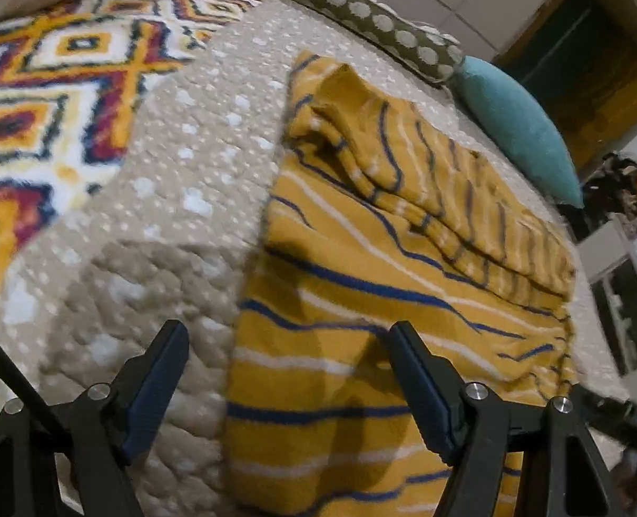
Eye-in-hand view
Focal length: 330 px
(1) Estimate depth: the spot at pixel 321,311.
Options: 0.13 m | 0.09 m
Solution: 0.13 m
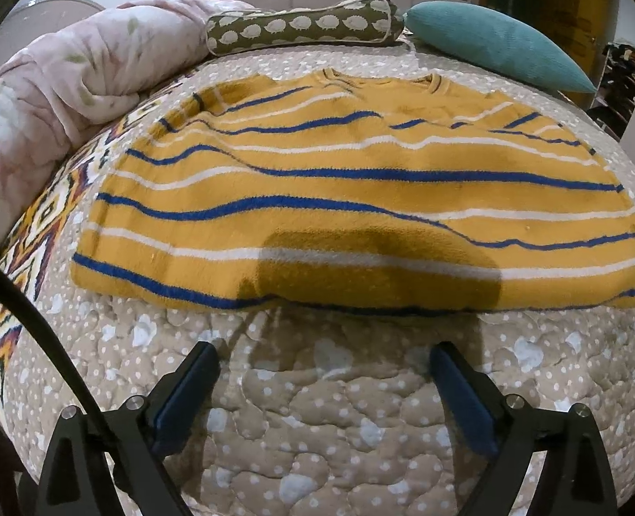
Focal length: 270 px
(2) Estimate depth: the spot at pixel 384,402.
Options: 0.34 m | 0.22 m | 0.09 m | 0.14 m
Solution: 0.09 m
